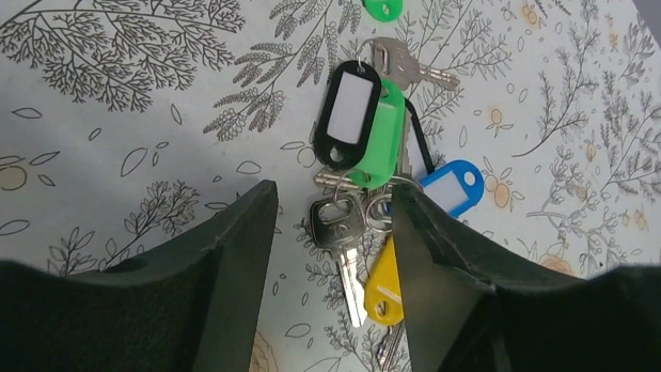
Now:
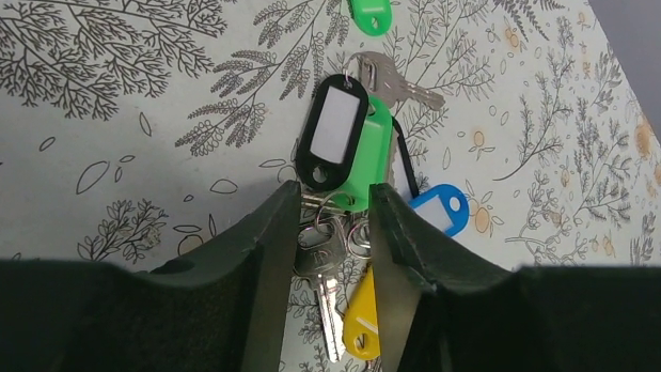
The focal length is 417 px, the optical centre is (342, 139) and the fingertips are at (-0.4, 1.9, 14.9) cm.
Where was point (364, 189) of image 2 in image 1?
[380, 167]
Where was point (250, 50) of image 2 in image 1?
[267, 43]
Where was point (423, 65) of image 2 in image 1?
[436, 47]
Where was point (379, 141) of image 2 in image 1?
[393, 122]
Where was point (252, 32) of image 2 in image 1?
[268, 26]
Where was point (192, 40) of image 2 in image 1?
[214, 36]
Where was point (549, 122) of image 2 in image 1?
[572, 97]
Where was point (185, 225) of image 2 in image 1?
[215, 202]
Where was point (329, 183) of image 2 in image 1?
[346, 162]
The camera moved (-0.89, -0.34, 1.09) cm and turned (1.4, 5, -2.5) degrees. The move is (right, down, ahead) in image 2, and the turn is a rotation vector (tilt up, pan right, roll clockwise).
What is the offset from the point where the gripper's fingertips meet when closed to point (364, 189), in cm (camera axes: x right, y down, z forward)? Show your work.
In image 1: (380, 167)
Lens distortion: small
Corrected for the turn = (380, 167) rotated by (-1.4, -5, 2.5) degrees = (342, 178)
Disparity in x = 342 - 364 = -22 px
Pixels from centre = 342 - 342 = 0 px
Depth = (focal length * move right - pixels from centre * move ahead) / disparity = (417 * (-0.89) - 0 * 1.09) / (-22) = (-371.13 - 0) / (-22) = -371.13 / (-22) = 16.9 cm
Right of the camera = (x - centre x) * depth / focal length = (364 - 342) * 16.9 / 417 = 0.9 cm
Down from the camera = (y - centre y) * depth / focal length = (189 - 139) * 16.9 / 417 = 2.0 cm
Offset = (right, down, depth) - fingertips = (0.9, 2.0, 16.9) - (-0.4, 1.9, 14.9) = (1.3, 0.1, 2.0) cm
Would the fingertips close on that exact spot? maybe
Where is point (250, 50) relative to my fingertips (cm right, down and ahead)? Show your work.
In image 1: (267, 43)
Lens distortion: small
Corrected for the turn = (267, 43) rotated by (-1.4, -5, 2.5) degrees = (233, 48)
Disparity in x = 233 - 250 = -17 px
Pixels from centre = 233 - 342 = -109 px
Depth = (focal length * move right - pixels from centre * move ahead) / disparity = (417 * (-0.89) - (-109) * 1.09) / (-17) = (-371.13 - (-118.81)) / (-17) = -252.32 / (-17) = 14.8 cm
Right of the camera = (x - centre x) * depth / focal length = (250 - 342) * 14.8 / 417 = -3.3 cm
Down from the camera = (y - centre y) * depth / focal length = (50 - 139) * 14.8 / 417 = -3.2 cm
Offset = (right, down, depth) - fingertips = (-3.3, -3.2, 14.8) - (-0.4, 1.9, 14.9) = (-2.9, -5.1, -0.1) cm
Would the fingertips close on that exact spot? no
